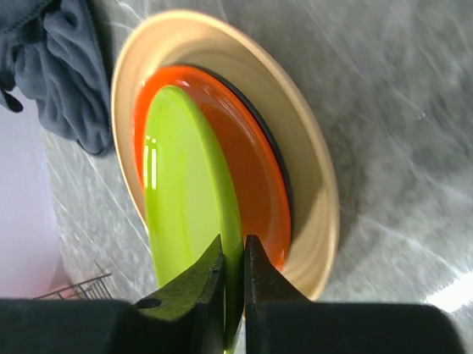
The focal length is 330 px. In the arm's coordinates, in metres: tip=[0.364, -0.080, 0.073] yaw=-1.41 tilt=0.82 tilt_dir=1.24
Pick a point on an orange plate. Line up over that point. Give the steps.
Orange plate: at (261, 192)
Where the gripper would land: (283, 214)
Error right in the picture: about -0.014 m
Error up in the picture: about 0.008 m
Picture right, in the arm's axes = (cos(yaw), sin(yaw)) = (cos(-1.41), sin(-1.41)) = (0.160, -0.987)
Picture up, in the arm's axes = (-sin(yaw), cos(yaw)) = (0.987, 0.160)
Move = error right * picture right + error up * picture up = -0.014 * (0.160, -0.987) + 0.008 * (0.987, 0.160) = (0.006, 0.015) m
Target = tip + move = (0.364, -0.080) + (0.006, 0.015) = (0.370, -0.065) m
Length of the move = sqrt(0.006^2 + 0.015^2) = 0.016 m
Lined up before the move (within 0.02 m)? 0.016 < 0.02, so yes
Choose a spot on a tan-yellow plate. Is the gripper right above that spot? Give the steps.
Tan-yellow plate: at (172, 37)
Where the gripper would land: (283, 214)
Error right in the picture: about -0.095 m
Error up in the picture: about 0.078 m
Picture right, in the arm's axes = (cos(yaw), sin(yaw)) = (cos(-1.41), sin(-1.41)) = (0.160, -0.987)
Picture up, in the arm's axes = (-sin(yaw), cos(yaw)) = (0.987, 0.160)
Move = error right * picture right + error up * picture up = -0.095 * (0.160, -0.987) + 0.078 * (0.987, 0.160) = (0.062, 0.106) m
Target = tip + move = (0.364, -0.080) + (0.062, 0.106) = (0.426, 0.026) m
Length of the move = sqrt(0.062^2 + 0.106^2) = 0.123 m
Lined up (within 0.02 m)? 0.123 >= 0.02, so no
